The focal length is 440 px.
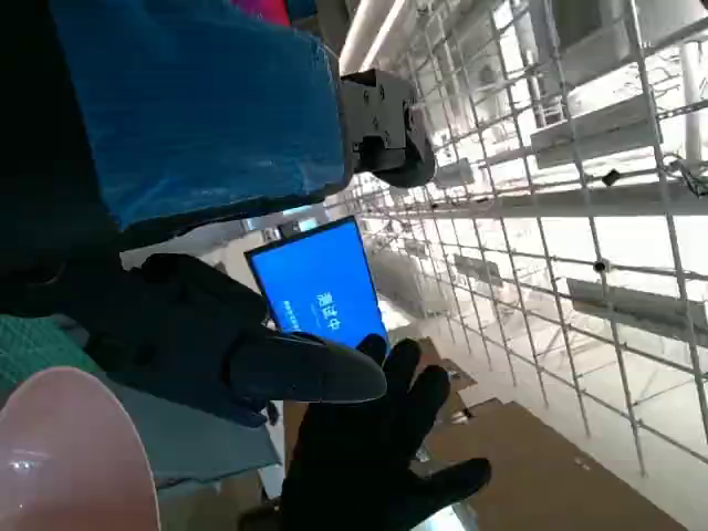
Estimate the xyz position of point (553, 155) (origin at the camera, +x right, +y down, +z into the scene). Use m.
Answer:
(1.537, -0.863, 3.298)

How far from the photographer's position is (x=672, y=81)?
7.459ft

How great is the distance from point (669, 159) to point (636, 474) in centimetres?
219.4

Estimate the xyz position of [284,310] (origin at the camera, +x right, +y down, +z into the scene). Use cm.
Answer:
(-21.2, 13.2, 136.2)

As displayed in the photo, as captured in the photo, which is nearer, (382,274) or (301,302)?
(301,302)

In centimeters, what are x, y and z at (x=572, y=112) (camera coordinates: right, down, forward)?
(151.9, -107.8, 297.3)

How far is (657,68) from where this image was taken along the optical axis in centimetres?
231.7

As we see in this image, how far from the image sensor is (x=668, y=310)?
110.62 inches

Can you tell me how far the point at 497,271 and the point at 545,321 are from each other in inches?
30.22

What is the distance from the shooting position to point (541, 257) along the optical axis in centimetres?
386.0

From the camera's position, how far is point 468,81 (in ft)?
13.166

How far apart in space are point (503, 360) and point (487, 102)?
2.699m

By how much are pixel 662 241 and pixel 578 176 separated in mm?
724

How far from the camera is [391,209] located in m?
5.908

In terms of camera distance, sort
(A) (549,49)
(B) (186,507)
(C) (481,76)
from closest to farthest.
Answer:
(B) (186,507)
(A) (549,49)
(C) (481,76)

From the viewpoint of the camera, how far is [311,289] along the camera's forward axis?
1.381m

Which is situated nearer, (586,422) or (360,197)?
(586,422)

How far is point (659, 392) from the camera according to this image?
301.6cm

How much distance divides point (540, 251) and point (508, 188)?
64.4 centimetres

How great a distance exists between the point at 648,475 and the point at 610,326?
104.9cm

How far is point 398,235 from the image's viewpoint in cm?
596.3

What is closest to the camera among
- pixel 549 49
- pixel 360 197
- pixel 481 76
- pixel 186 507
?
pixel 186 507

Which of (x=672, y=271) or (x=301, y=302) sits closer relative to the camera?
(x=301, y=302)
